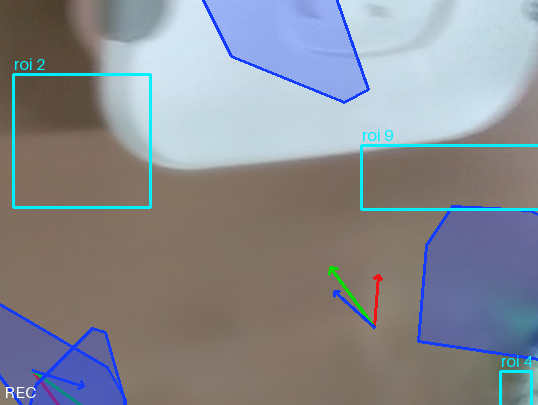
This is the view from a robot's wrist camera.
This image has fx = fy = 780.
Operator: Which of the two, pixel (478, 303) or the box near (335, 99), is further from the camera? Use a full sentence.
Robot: Between pixel (478, 303) and the box near (335, 99), the more distant from the lens is pixel (478, 303).
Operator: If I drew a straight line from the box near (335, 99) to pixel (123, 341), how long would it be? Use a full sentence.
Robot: The segment joining the box near (335, 99) and pixel (123, 341) has a length of 345 mm.
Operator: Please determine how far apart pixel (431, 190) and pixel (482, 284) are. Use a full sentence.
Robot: In the real scene, pixel (431, 190) and pixel (482, 284) are separated by 207 mm, point to point.
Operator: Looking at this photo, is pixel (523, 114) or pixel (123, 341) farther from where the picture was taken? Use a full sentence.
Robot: Of pixel (523, 114) and pixel (123, 341), the camera is farther from pixel (523, 114).
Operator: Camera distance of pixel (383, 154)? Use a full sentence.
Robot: The distance from the camera to pixel (383, 154) is 786 mm.
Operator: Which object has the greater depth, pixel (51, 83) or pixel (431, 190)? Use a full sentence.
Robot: Out of pixel (51, 83) and pixel (431, 190), the one further from the camera is pixel (431, 190).
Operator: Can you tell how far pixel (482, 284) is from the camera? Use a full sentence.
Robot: Pixel (482, 284) appears at a camera distance of 999 mm.
